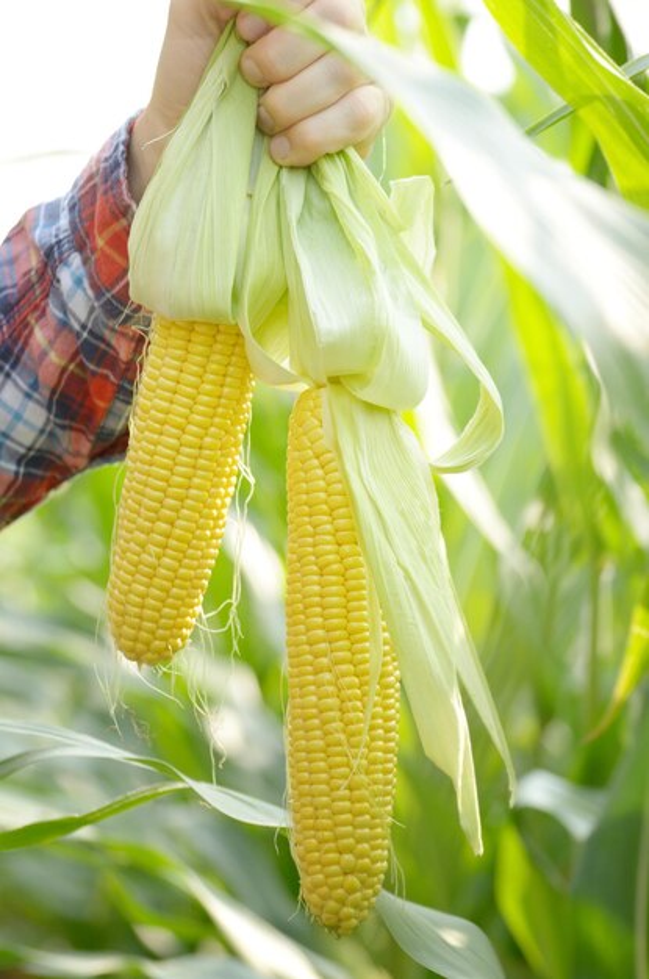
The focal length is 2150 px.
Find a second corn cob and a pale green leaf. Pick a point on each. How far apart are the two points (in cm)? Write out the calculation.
Second corn cob: at (333, 693), depth ≈ 81.7 cm
Pale green leaf: at (413, 588), depth ≈ 80.9 cm
Gap in the image plane ≈ 5.0 cm
Depth gap = 81.7 - 80.9 = 0.8 cm
Distance = √(gap in the image plane² + depth gap²) = √(5.0² + 0.8²) = 5.1 cm
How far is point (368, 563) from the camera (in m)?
0.81
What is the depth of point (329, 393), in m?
0.83
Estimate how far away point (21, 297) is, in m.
1.11
